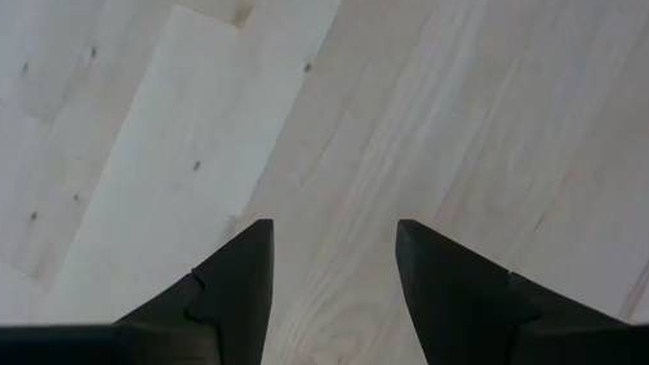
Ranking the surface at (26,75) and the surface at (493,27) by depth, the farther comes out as the surface at (26,75).
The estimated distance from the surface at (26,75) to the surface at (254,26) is 15.8 cm.
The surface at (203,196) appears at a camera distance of 23.8 cm.
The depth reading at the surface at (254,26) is 23.3 cm.
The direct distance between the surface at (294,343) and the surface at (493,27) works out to 19.6 cm.
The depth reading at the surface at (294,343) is 22.9 cm.
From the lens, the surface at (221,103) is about 23.6 cm away.
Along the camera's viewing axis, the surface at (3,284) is 25.9 cm out.
